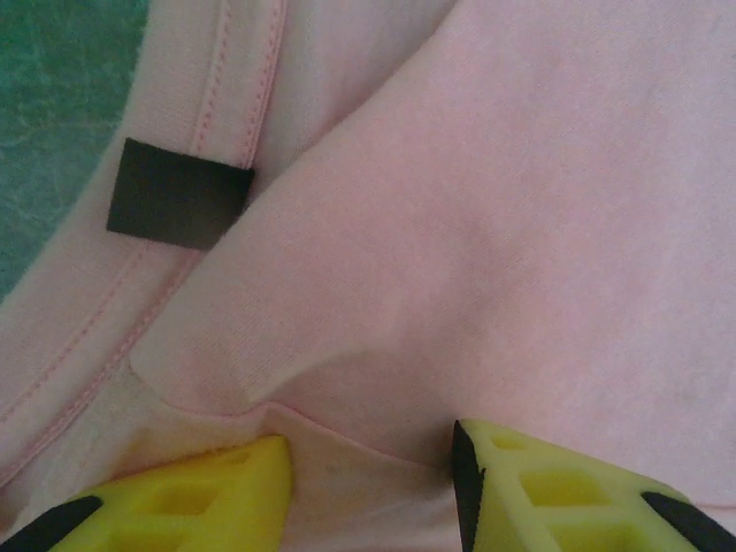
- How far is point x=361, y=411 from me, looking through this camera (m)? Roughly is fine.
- approximately 0.10 m
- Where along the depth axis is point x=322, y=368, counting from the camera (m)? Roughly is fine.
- approximately 0.09 m
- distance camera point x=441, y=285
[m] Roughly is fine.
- approximately 0.10 m
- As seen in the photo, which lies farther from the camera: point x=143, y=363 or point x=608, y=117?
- point x=608, y=117
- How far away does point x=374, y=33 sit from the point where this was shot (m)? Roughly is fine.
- approximately 0.09 m
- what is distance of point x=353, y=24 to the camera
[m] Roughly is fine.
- approximately 0.09 m
